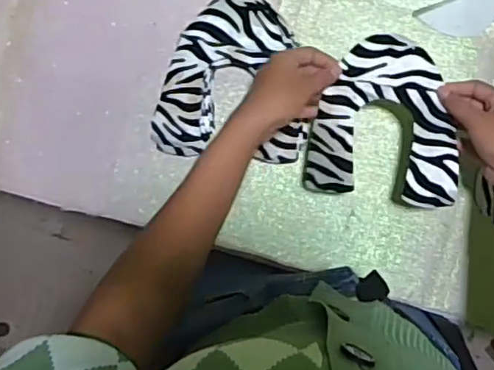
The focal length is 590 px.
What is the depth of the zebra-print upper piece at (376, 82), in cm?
60.1
